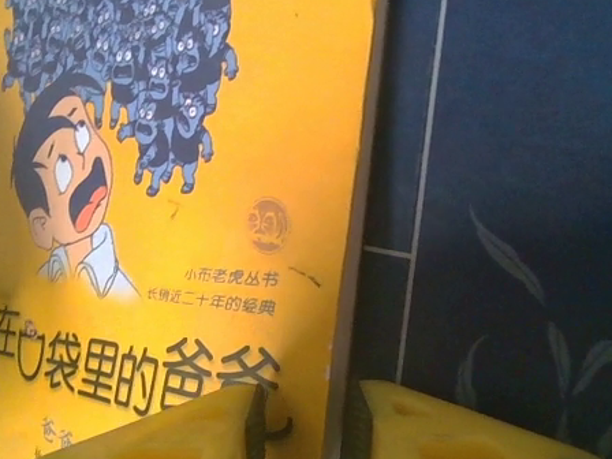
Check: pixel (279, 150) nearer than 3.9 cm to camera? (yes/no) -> No.
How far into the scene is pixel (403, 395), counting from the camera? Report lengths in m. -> 0.083 m.
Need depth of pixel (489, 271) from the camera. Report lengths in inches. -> 3.3 in.
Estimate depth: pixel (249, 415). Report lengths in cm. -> 7.9 cm.
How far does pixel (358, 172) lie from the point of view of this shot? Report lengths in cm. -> 8.8 cm.
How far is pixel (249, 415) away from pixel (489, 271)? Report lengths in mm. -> 42 mm.
